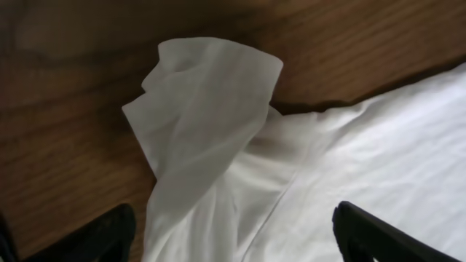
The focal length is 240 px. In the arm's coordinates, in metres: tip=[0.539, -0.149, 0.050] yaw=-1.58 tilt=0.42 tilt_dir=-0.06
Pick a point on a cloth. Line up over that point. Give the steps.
Cloth: at (258, 169)
Spot straight below the gripper: (231, 181)
Error right in the picture ≈ 0.017 m
Error up in the picture ≈ 0.007 m
Picture right, in the arm's axes = (cos(yaw), sin(yaw)) = (cos(-1.58), sin(-1.58)) = (-0.009, -1.000)
Picture up, in the arm's axes = (-sin(yaw), cos(yaw)) = (1.000, -0.009)
Move = error right × picture right + error up × picture up = 0.017 × (-0.009, -1.000) + 0.007 × (1.000, -0.009) = (0.007, -0.017) m
Target = tip + move = (0.539, -0.149) + (0.007, -0.017) = (0.546, -0.166) m
Distance to move = √(0.007² + (-0.017)²) = 0.018 m
Lined up to begin with (within 0.02 m)? 0.018 < 0.02, so yes
